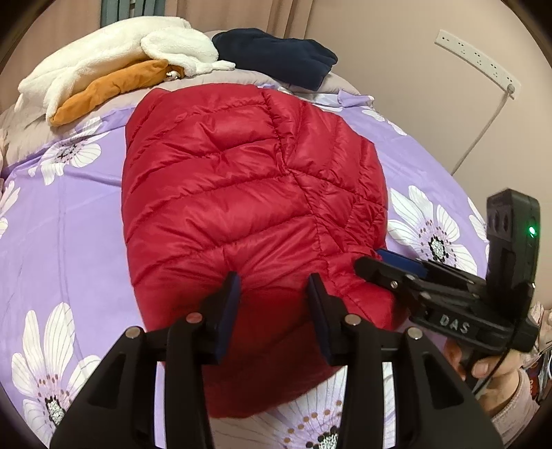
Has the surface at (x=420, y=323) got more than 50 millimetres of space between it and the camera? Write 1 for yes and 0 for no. 1
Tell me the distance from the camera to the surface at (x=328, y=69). 453 millimetres
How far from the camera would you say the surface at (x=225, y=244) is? 124 millimetres
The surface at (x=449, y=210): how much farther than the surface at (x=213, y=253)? 210 millimetres
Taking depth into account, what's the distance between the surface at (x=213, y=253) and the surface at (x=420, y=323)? 132 millimetres
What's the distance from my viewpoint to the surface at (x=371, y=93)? 900 millimetres
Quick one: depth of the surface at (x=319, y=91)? 528 millimetres
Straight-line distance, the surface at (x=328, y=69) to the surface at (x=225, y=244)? 576 millimetres
